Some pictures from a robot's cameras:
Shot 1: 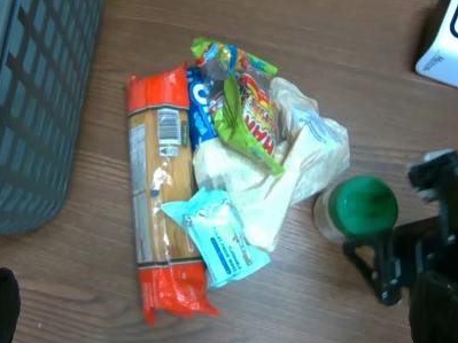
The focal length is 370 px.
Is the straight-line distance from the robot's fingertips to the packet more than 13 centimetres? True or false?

True.

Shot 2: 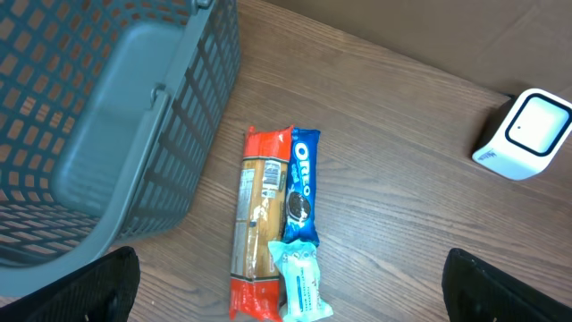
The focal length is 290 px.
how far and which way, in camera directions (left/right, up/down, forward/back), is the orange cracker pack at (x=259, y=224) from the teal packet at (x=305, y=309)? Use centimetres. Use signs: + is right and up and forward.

[-6.6, 11.5, 2.1]

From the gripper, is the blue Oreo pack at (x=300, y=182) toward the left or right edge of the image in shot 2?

right

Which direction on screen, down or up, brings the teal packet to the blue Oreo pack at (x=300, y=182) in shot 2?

up

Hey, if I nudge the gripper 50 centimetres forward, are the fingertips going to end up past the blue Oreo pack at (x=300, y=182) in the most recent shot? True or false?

True.

